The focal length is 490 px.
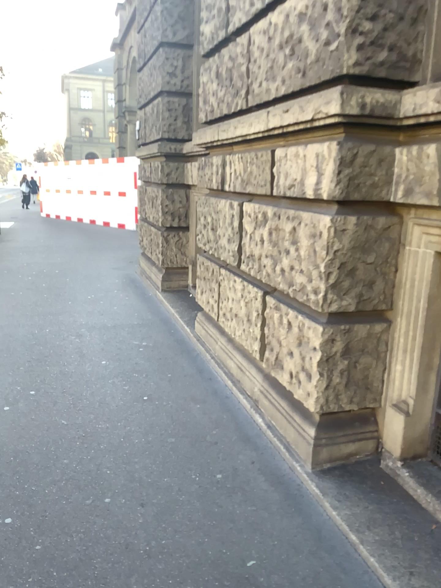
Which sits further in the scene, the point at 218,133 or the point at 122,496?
the point at 218,133

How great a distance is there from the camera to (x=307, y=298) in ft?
7.77

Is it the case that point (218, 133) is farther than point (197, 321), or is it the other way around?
point (197, 321)

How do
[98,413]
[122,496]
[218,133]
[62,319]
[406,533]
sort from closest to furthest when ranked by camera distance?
[406,533] < [122,496] < [98,413] < [218,133] < [62,319]

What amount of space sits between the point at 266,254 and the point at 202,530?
149 cm

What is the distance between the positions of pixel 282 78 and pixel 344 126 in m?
0.52

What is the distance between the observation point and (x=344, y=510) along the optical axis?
83.2 inches

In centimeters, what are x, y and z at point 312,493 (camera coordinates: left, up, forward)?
(-43, -96, 225)

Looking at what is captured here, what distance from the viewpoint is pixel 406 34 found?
6.65 ft

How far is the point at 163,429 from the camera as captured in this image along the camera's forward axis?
2.86m

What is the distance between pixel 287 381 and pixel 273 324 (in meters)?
0.33

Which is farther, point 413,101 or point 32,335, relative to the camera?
point 32,335

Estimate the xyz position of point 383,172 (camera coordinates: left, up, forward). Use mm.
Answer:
(-718, 505, 2125)

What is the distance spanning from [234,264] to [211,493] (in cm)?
159

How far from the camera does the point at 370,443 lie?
2457 millimetres

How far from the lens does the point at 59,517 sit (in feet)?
6.97

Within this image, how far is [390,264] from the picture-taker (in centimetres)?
226

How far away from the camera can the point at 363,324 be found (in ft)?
7.55

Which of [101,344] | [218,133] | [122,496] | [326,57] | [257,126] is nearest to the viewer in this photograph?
[326,57]

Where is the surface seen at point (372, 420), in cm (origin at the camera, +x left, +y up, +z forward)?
(-79, -69, 253)

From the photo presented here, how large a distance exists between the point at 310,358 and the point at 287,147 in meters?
1.11

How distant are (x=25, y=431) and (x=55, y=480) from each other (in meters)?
0.57

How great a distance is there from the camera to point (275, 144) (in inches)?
106
